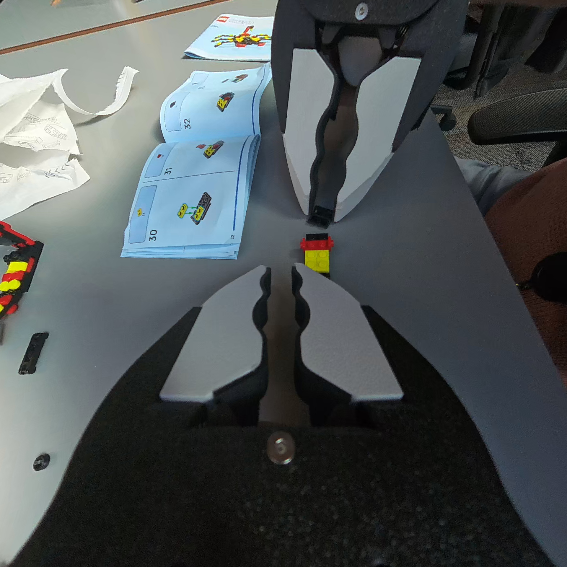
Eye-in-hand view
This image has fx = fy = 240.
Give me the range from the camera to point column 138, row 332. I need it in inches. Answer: Roughly 7 inches from the viewpoint.
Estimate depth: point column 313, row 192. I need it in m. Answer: It's about 0.17 meters away.
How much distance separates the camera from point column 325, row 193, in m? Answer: Close to 0.19 meters.
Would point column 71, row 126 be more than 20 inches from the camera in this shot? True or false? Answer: false
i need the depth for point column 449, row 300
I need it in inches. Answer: Looks like 6 inches.
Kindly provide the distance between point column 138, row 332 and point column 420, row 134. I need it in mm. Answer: Straight line: 279 millimeters.
